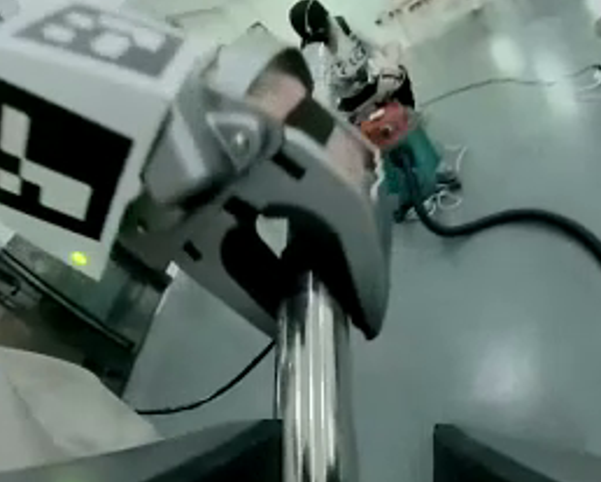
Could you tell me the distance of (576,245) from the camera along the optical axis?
2.836ft

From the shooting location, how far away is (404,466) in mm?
793

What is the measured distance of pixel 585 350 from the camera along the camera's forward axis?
666 millimetres

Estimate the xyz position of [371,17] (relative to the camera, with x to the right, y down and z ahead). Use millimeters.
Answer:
(1572, -5404, 7581)

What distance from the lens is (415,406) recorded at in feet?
2.94

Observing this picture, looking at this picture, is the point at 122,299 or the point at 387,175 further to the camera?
the point at 122,299

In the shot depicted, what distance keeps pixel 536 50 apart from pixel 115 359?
11.636 feet

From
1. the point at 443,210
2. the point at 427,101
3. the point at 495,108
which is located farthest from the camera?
the point at 427,101

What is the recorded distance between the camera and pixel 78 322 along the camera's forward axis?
7.388 ft

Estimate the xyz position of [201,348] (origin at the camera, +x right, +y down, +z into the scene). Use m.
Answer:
(-0.571, 0.601, 1.940)

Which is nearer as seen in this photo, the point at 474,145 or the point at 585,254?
the point at 585,254

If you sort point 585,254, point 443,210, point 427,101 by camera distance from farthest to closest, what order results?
1. point 427,101
2. point 443,210
3. point 585,254

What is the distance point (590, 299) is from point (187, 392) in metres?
1.80

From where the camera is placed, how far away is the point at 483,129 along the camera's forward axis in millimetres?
1602

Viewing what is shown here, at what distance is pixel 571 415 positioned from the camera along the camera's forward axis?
598mm

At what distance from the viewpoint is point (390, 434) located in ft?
2.91

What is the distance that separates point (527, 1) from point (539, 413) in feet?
11.81

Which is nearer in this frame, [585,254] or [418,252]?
[585,254]

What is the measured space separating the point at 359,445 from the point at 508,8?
378.6 centimetres

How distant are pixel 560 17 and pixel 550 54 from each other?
700 millimetres

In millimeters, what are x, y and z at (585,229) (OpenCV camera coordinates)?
(857, -44, 859)

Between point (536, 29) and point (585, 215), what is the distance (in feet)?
6.60

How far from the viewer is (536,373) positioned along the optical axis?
2.363 ft
